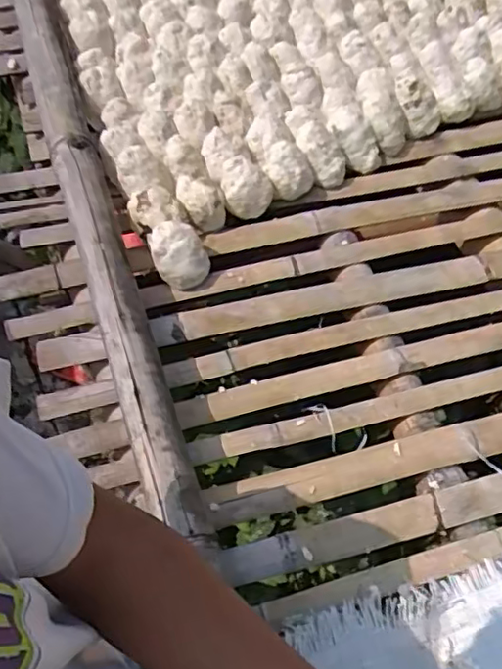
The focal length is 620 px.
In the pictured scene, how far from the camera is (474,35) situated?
1.040m

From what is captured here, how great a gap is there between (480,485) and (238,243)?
1.486 ft

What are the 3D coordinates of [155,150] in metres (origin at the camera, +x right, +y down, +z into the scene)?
(-0.136, -0.258, 0.904)

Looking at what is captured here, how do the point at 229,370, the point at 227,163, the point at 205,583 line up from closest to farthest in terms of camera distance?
the point at 205,583 < the point at 229,370 < the point at 227,163

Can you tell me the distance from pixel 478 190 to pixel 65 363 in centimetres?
66.0

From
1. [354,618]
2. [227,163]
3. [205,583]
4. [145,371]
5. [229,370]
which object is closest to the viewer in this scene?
[205,583]

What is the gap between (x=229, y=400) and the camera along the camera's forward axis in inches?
28.98

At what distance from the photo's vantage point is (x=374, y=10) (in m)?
1.075

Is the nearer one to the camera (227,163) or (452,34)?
(227,163)

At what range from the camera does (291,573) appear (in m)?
0.625

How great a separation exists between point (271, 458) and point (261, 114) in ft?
1.721

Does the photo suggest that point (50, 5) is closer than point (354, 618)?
No

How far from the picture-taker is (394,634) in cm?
56.7

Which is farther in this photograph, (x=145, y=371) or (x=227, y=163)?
(x=227, y=163)

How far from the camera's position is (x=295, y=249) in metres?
0.874

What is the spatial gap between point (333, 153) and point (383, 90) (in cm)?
15.1

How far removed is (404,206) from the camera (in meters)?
0.933

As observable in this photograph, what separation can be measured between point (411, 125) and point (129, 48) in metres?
0.450

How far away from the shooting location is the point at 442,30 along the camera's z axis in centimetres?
106.4

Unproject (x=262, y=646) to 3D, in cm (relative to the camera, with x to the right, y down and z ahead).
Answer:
(0.8, 20.7, 38.8)

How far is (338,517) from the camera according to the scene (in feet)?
2.159

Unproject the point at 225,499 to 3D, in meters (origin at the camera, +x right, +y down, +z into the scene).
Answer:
(-0.028, 0.182, 0.661)

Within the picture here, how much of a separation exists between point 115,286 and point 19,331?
0.506ft
